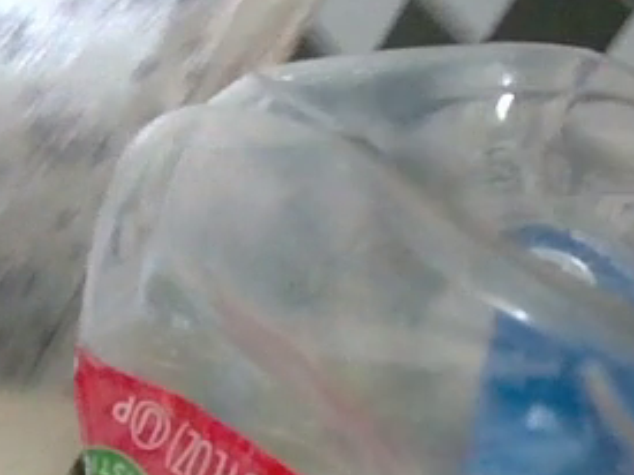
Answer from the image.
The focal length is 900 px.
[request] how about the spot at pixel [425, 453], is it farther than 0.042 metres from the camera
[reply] Yes.
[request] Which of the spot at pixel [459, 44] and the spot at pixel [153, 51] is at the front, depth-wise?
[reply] The spot at pixel [459, 44].
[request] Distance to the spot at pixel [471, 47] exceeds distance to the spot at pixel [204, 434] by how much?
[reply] 0.184 metres.
